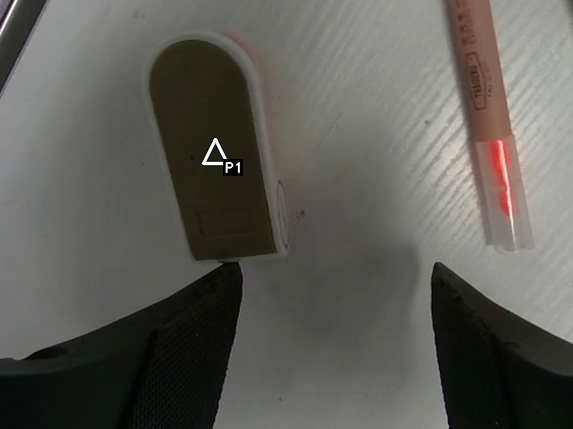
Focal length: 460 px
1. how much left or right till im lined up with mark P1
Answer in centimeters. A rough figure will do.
3 centimetres left
